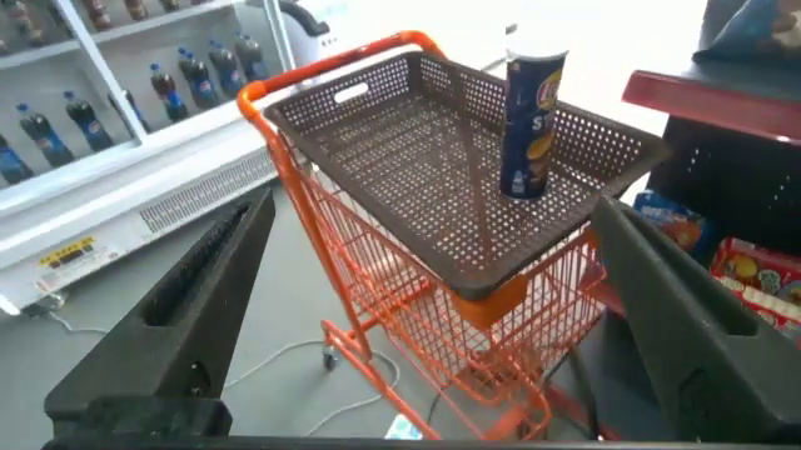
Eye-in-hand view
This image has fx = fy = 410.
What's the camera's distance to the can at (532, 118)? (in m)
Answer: Around 0.478 m.
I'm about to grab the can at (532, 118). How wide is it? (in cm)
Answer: 5.5 cm
